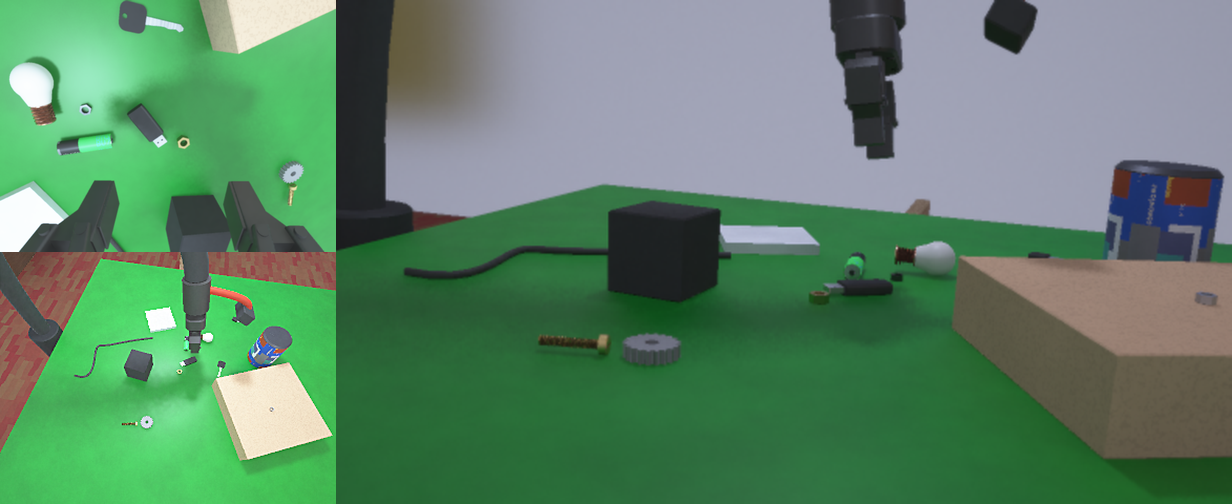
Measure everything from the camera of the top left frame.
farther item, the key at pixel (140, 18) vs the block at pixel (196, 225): the block
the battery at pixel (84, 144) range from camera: 7.4 inches
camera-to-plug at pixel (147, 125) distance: 7.8 inches
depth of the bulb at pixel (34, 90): 5.8 inches
